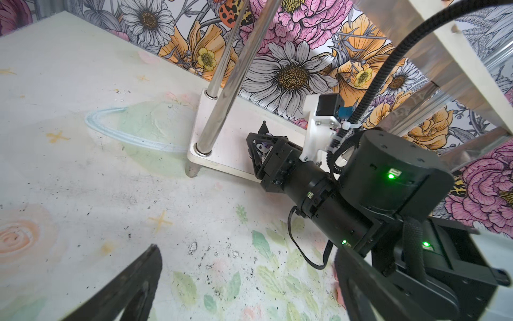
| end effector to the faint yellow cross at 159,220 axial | 13.6 cm |
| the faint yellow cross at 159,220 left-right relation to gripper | left |
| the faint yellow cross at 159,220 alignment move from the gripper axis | 13.0 cm to the left, 11.0 cm down |
